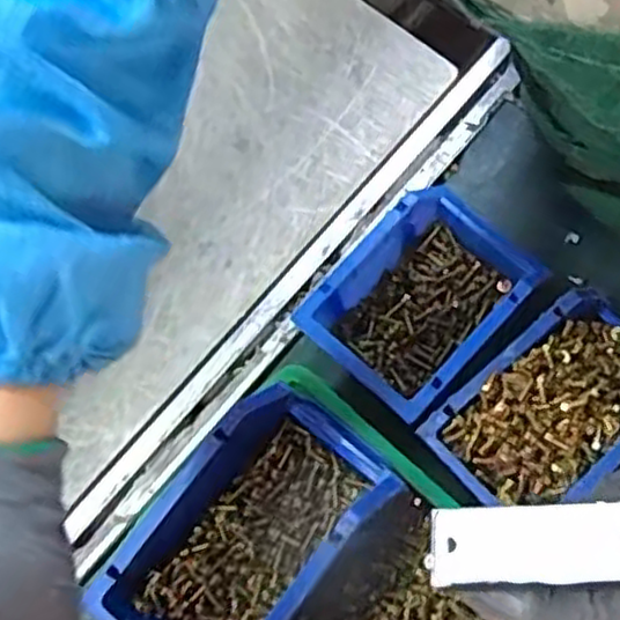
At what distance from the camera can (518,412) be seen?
485 mm

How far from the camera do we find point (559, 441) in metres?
0.478

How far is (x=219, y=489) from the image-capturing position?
496 millimetres

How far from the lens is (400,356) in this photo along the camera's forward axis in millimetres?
570

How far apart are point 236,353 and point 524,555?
0.347 meters

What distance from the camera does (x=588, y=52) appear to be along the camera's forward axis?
262mm

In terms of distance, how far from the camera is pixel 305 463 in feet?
1.623

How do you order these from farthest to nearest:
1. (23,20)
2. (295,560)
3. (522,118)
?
(522,118), (295,560), (23,20)

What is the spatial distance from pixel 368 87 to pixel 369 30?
0.054 m

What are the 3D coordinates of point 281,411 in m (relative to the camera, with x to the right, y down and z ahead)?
(-0.015, 0.061, 0.493)

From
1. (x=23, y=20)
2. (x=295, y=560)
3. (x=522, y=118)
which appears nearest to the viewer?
(x=23, y=20)

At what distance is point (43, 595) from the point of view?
324mm

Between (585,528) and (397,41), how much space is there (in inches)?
19.17

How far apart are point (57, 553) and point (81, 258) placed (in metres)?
0.116

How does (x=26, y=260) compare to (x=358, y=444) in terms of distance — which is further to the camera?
(x=358, y=444)

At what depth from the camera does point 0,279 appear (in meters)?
0.301

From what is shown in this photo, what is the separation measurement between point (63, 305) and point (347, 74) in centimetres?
42.7

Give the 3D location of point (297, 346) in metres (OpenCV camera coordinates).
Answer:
(-0.007, 0.026, 0.598)

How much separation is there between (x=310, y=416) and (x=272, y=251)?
18.9cm

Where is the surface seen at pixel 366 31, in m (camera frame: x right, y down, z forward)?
(0.049, -0.236, 0.685)

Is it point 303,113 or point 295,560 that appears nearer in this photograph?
point 295,560

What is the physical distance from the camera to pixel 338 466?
1.596 ft

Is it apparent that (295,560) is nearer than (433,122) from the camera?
Yes
